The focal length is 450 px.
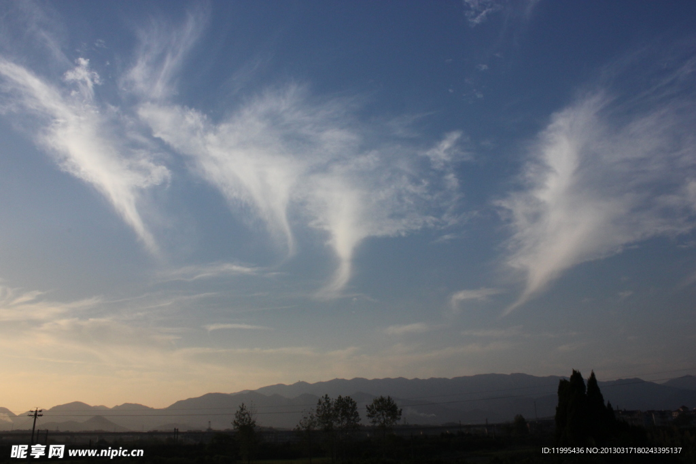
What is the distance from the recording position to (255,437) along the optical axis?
161 feet

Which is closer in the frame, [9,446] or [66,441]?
[9,446]

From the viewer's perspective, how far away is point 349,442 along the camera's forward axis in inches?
2152

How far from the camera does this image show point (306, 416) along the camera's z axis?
5331cm

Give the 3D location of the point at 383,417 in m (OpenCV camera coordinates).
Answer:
(4.29, 22.29, 54.38)

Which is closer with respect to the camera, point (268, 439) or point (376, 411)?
point (376, 411)

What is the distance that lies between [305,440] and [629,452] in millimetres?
37320

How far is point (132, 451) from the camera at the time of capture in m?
44.7

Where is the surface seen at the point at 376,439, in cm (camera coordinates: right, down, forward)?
(346, 2546, 5559)

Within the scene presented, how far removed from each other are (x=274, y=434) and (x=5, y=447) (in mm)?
36618

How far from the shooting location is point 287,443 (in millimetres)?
62906

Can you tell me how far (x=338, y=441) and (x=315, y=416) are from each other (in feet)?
12.9

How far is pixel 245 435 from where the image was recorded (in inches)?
1881

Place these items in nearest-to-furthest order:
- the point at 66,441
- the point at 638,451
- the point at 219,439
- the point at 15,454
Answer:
the point at 638,451 < the point at 15,454 < the point at 219,439 < the point at 66,441

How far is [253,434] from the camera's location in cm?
4841

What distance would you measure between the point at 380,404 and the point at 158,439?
119 feet

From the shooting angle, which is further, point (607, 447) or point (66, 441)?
point (66, 441)

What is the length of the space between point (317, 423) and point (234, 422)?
9.50 m

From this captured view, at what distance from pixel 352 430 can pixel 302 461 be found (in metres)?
6.64

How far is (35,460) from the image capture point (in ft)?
141

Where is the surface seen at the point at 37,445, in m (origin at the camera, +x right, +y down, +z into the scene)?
(-29.62, 20.38, 43.22)

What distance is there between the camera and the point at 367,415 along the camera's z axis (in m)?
54.8

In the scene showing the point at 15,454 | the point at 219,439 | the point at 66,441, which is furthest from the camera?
the point at 66,441
